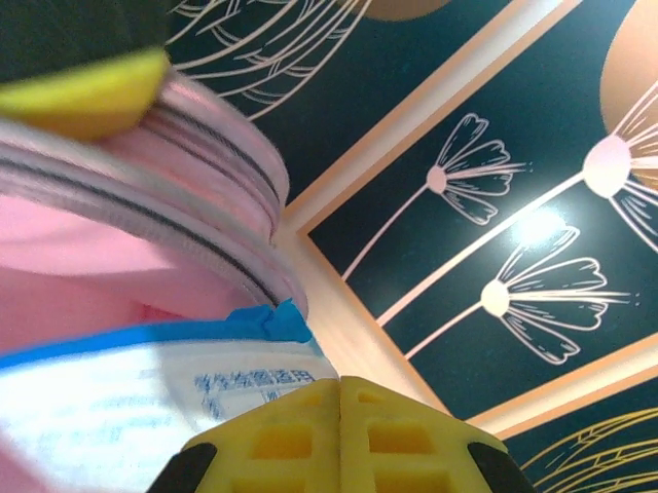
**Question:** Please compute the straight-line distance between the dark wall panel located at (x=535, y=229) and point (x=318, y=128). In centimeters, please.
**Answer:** Somewhere around 26.3 cm.

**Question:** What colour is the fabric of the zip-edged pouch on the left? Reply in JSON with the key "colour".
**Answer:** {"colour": "pink"}

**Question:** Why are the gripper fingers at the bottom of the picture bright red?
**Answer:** They're yellow, not red.

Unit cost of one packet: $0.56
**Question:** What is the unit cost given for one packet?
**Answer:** The unit cost given for one packet is $0.56.

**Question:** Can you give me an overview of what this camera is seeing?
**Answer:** A gripper is in front of an open, zip-edged pouch with a packet that has printed writing on it. Beside them is a dark surface split into framed sections and decorated with line drawings of flowers, with a bright glare spot on it.

